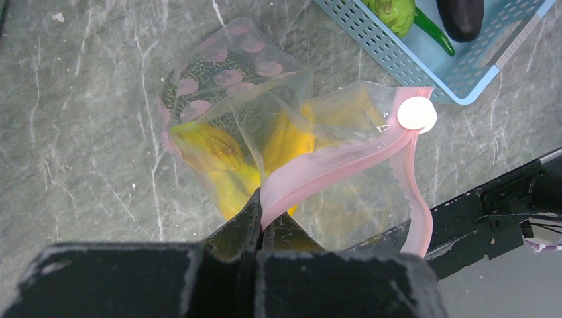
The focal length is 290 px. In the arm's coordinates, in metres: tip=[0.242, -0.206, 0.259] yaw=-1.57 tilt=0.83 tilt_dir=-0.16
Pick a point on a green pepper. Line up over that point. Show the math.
Green pepper: at (422, 21)
Spot straight below the gripper: (245, 160)
Offset right in the image ≈ 0.241 m
Offset up in the image ≈ 0.197 m
Image right, in the arm's axes = (cos(yaw), sin(yaw)) = (cos(-1.57), sin(-1.57)) = (0.001, -1.000)
Image up, in the arm's axes = (-sin(yaw), cos(yaw)) = (1.000, 0.001)
Move = offset right * image right + offset up * image up = 0.241 * (0.001, -1.000) + 0.197 * (1.000, 0.001) = (0.197, -0.241) m
Target = tip + move = (0.242, -0.206) + (0.197, -0.241) = (0.439, -0.447) m
Length of the move = sqrt(0.197^2 + (-0.241)^2) = 0.311 m
Lined up already (within 0.02 m)? 0.311 >= 0.02, so no
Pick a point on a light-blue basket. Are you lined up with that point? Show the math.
Light-blue basket: at (410, 56)
Spot straight below the gripper: (245, 160)
Offset right in the image ≈ 0.180 m
Offset up in the image ≈ 0.126 m
Image right, in the arm's axes = (cos(yaw), sin(yaw)) = (cos(-1.57), sin(-1.57)) = (0.001, -1.000)
Image up, in the arm's axes = (-sin(yaw), cos(yaw)) = (1.000, 0.001)
Move = offset right * image right + offset up * image up = 0.180 * (0.001, -1.000) + 0.126 * (1.000, 0.001) = (0.126, -0.180) m
Target = tip + move = (0.242, -0.206) + (0.126, -0.180) = (0.368, -0.386) m
Length of the move = sqrt(0.126^2 + (-0.180)^2) = 0.220 m
Lined up (within 0.02 m)? 0.220 >= 0.02, so no
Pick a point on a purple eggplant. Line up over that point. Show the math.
Purple eggplant: at (463, 20)
Spot straight below the gripper: (245, 160)
Offset right in the image ≈ 0.289 m
Offset up in the image ≈ 0.195 m
Image right, in the arm's axes = (cos(yaw), sin(yaw)) = (cos(-1.57), sin(-1.57)) = (0.001, -1.000)
Image up, in the arm's axes = (-sin(yaw), cos(yaw)) = (1.000, 0.001)
Move = offset right * image right + offset up * image up = 0.289 * (0.001, -1.000) + 0.195 * (1.000, 0.001) = (0.195, -0.289) m
Target = tip + move = (0.242, -0.206) + (0.195, -0.289) = (0.437, -0.495) m
Length of the move = sqrt(0.195^2 + (-0.289)^2) = 0.349 m
Lined up already (within 0.02 m)? 0.349 >= 0.02, so no
